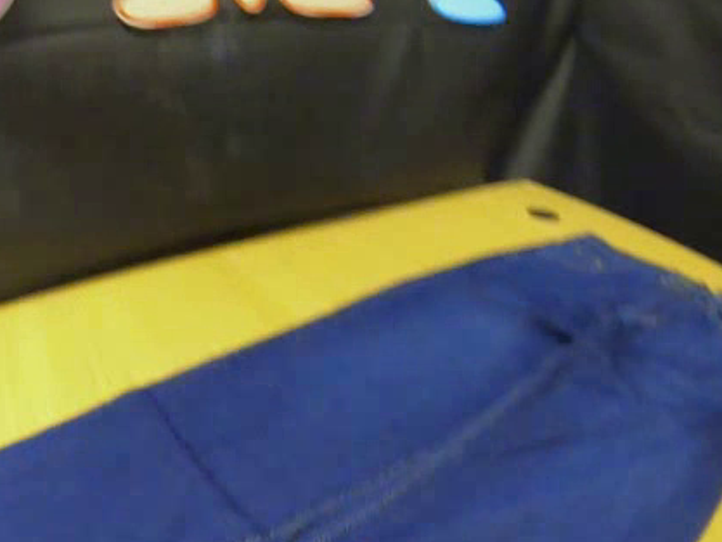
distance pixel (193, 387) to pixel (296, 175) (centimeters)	37
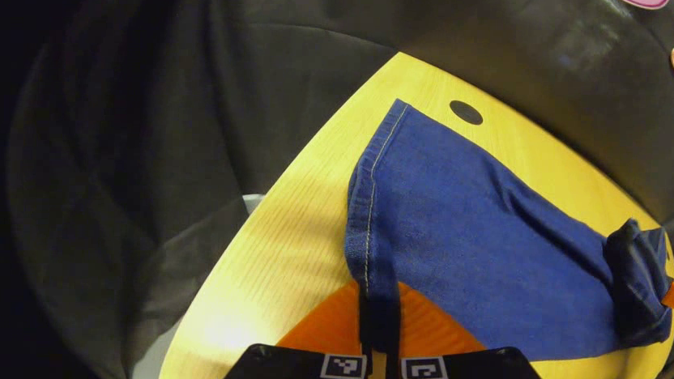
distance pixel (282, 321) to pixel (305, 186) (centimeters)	11
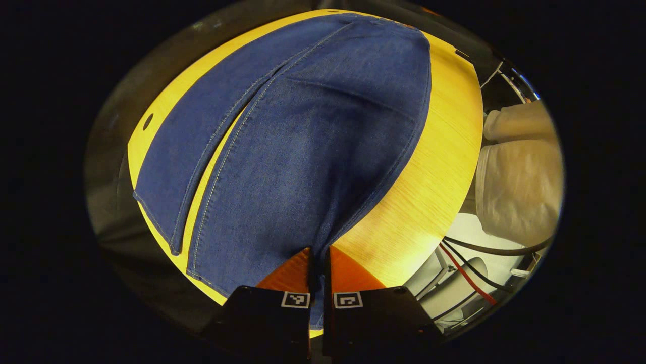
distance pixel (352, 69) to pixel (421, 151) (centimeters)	14
